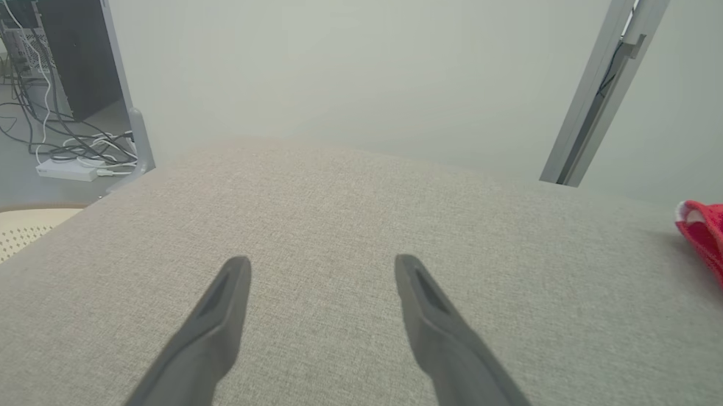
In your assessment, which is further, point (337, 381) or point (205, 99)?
point (205, 99)

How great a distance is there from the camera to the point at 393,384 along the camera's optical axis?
7.03 inches

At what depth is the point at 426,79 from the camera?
66.0 cm

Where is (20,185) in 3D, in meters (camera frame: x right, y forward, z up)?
(-1.069, 1.030, 0.061)

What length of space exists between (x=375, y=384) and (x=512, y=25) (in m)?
0.596

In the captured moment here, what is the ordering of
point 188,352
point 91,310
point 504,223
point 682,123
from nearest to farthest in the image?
point 188,352 → point 91,310 → point 504,223 → point 682,123

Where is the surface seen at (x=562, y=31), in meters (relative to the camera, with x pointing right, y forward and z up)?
(0.299, 0.585, 0.255)

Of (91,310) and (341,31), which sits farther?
(341,31)

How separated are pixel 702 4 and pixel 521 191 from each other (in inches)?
16.72

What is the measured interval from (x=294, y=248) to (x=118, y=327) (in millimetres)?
123

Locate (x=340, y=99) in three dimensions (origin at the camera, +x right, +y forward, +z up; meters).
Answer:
(-0.042, 0.715, 0.197)

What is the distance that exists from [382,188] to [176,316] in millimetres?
223

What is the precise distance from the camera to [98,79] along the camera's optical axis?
60.58 inches

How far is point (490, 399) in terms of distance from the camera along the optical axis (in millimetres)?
61

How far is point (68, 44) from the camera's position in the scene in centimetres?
137.9

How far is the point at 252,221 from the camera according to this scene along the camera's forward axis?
29.4 cm

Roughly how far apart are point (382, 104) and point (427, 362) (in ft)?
2.158

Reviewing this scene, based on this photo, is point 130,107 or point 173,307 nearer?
point 173,307

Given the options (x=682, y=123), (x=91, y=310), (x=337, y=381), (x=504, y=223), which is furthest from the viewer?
(x=682, y=123)

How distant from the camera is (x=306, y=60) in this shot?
27.48 inches

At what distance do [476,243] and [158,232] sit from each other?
251 millimetres

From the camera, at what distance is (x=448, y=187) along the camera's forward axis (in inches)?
14.86

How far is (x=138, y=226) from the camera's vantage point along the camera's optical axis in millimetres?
281
